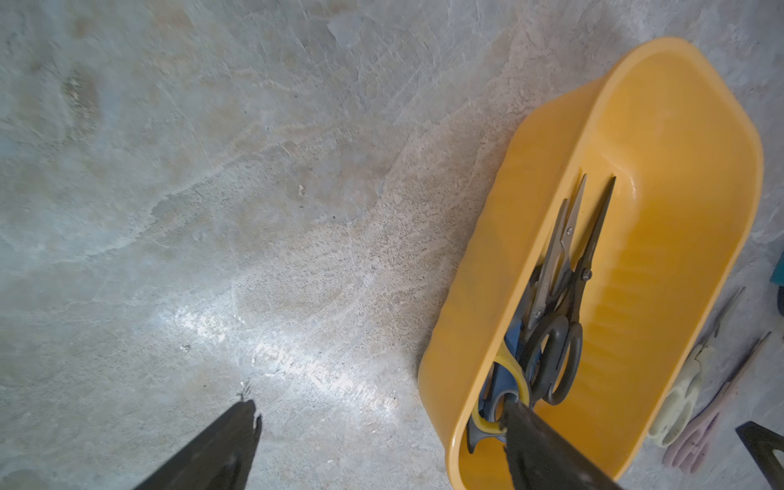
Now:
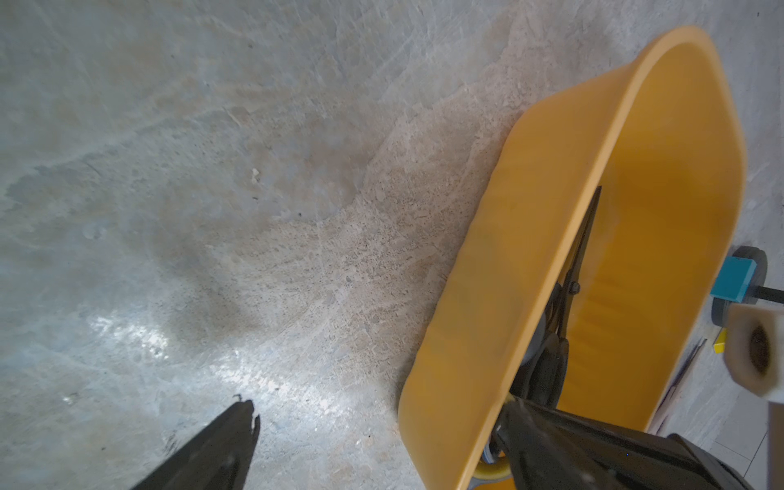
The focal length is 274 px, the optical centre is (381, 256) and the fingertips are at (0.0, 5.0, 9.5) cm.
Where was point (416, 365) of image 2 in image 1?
[432, 340]
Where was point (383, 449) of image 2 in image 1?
[407, 411]
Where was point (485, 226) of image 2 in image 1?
[488, 219]
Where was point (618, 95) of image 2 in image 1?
[587, 106]
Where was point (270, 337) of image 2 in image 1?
[314, 312]
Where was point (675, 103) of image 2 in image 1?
[673, 97]
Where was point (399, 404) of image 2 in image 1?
[419, 374]
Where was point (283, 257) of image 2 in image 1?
[322, 251]
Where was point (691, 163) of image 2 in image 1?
[703, 150]
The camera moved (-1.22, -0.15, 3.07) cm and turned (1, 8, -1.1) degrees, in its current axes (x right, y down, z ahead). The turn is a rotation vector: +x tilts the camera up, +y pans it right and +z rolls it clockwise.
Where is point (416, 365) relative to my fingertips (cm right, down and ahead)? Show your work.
Same point in image 1: (432, 340)
Lens distortion: small
With the camera's turn undone = (432, 340) rotated by (-1, -8, 1.1) degrees = (392, 345)
Shift in x = 392 - 416 = -24 px
Pixels from centre = 392 - 381 = 11 px
Depth = (focal length × move right - pixels from centre × move ahead) / shift = (274 × (-1.22) - 11 × 3.07) / (-24) = (-334.28 - 33.77) / (-24) = -368.05 / (-24) = 15.3 cm
Right of the camera ≈ 2.0 cm
Down from the camera ≈ 5.7 cm
From the fingertips = (right, down, depth) - fingertips = (2.0, 5.7, 15.3) - (0.0, 5.0, 9.5) = (2.0, 0.7, 5.8) cm
If I closed now, would that point be between the fingertips? no
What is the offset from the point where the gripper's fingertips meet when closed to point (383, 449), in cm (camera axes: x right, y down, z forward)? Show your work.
Same point in image 1: (407, 411)
Lens distortion: small
With the camera's turn undone = (407, 411) rotated by (-1, -8, 1.1) degrees = (366, 417)
Shift in y = 417 - 449 = -32 px
Pixels from centre = 417 - 256 = 161 px
Depth = (focal length × move down - pixels from centre × move ahead) / shift = (274 × (-0.15) - 161 × 3.07) / (-32) = (-41.1 - 494.27) / (-32) = -535.37 / (-32) = 16.7 cm
Right of the camera ≈ 0.1 cm
Down from the camera ≈ 11.0 cm
From the fingertips = (right, down, depth) - fingertips = (0.1, 11.0, 16.7) - (0.0, 5.0, 9.5) = (0.1, 6.0, 7.2) cm
If I closed now, would that point be between the fingertips? no
